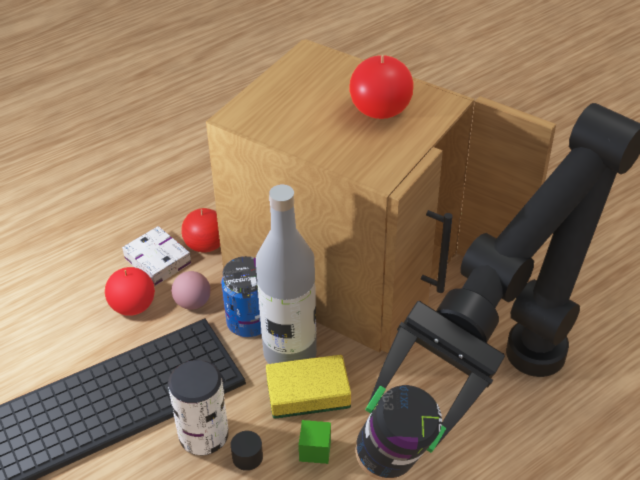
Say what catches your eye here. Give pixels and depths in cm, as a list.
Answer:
- block (315, 442): 125.6 cm
- sponge (308, 386): 132.4 cm

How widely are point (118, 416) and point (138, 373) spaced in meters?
0.07

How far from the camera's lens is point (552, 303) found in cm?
129.8

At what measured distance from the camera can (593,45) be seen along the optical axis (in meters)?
1.95

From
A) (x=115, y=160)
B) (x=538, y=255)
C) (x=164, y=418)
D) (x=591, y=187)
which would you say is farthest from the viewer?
(x=115, y=160)

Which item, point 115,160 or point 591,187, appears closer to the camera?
point 591,187

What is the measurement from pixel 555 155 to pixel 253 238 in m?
0.60

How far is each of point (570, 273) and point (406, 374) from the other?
26.9cm

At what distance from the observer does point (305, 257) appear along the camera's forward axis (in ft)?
4.13

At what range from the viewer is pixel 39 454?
1.27 metres

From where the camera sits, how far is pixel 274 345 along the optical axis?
1351 millimetres

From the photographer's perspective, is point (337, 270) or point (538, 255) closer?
point (337, 270)

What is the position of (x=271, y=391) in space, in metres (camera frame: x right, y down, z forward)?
(-0.065, 0.202, 1.319)

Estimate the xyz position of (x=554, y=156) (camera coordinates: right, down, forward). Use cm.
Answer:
(40.4, -14.4, 171.0)

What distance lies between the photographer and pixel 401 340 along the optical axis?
1.18m

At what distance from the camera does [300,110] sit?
4.349 ft

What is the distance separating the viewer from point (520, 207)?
1.41m

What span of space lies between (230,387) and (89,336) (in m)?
0.23
